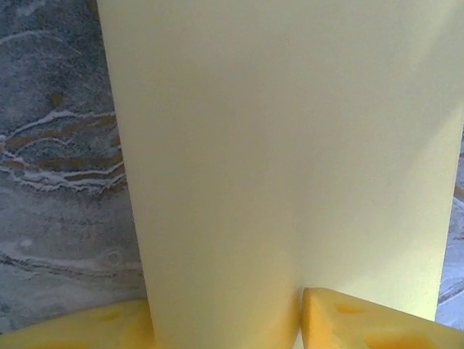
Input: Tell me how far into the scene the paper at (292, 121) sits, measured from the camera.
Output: 0.081 metres
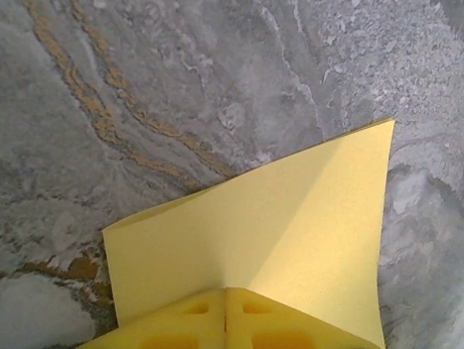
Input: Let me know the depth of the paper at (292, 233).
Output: 0.107 metres
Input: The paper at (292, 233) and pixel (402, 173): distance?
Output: 0.059 metres
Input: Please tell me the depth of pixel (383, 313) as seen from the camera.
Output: 0.163 metres
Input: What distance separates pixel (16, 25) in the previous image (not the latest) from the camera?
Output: 0.062 metres
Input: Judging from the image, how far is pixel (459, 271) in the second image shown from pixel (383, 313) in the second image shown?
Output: 0.082 metres
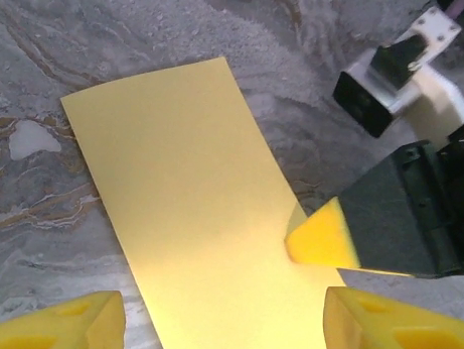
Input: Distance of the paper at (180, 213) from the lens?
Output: 0.205 metres
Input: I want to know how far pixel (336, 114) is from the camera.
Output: 0.282 metres
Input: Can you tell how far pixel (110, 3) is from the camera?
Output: 0.210 metres
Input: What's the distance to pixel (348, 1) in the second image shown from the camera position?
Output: 0.099 metres
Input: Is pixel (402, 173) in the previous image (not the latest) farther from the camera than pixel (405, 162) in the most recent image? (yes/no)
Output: no
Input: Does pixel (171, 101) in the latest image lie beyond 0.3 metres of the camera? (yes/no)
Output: no
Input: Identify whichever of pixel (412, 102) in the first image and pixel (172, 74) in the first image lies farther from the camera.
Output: pixel (412, 102) in the first image
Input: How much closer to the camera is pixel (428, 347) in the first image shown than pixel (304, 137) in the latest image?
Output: 0.193 metres
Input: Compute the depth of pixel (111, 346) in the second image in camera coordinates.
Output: 0.066 metres
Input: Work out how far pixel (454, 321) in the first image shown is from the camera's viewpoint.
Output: 0.138 metres
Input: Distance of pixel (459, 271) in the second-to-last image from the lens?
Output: 0.218 metres
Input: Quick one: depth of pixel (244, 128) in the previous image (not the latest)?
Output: 0.086 metres
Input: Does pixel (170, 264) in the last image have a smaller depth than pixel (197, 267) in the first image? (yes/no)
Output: no
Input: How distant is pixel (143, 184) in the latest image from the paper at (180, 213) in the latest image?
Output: 0.025 metres
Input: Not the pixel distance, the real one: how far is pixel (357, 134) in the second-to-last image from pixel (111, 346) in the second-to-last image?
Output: 0.086 metres
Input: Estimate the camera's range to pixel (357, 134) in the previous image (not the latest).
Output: 0.116 metres
